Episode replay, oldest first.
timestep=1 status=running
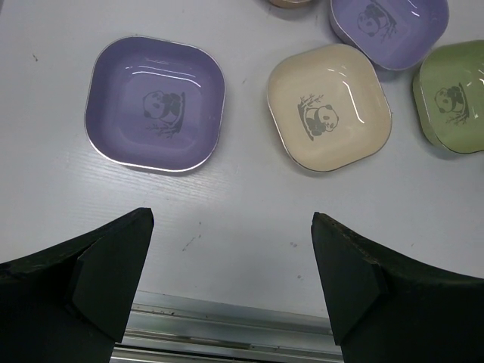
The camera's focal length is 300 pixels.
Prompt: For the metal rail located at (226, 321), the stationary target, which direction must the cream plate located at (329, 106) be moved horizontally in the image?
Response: Left.

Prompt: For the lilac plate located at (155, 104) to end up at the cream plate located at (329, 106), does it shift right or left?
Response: Right.

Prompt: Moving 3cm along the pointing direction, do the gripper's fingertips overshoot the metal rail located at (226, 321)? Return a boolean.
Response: True

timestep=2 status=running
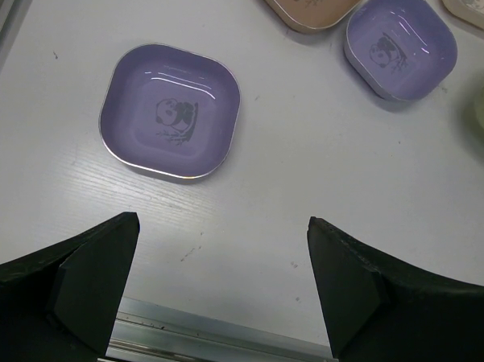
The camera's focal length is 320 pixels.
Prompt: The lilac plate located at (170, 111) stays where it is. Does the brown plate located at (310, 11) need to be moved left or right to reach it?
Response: Left.

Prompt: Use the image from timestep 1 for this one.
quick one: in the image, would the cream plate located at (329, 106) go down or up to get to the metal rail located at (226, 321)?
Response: Down.

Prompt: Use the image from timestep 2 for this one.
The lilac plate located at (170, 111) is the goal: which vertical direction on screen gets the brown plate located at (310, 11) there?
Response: Down.

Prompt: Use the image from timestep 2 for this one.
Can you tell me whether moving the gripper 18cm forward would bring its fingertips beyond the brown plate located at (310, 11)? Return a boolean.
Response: False

